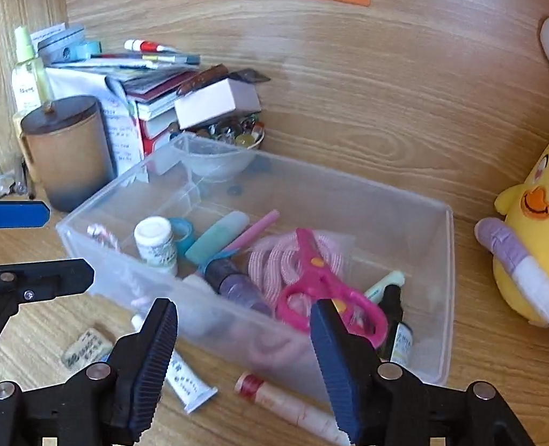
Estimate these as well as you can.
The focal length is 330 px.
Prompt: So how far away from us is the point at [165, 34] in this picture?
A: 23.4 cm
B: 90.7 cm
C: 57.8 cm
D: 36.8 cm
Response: D

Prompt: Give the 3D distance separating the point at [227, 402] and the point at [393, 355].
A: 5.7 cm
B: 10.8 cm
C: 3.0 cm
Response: B

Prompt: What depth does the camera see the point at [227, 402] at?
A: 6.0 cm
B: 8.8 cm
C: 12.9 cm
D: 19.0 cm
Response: D

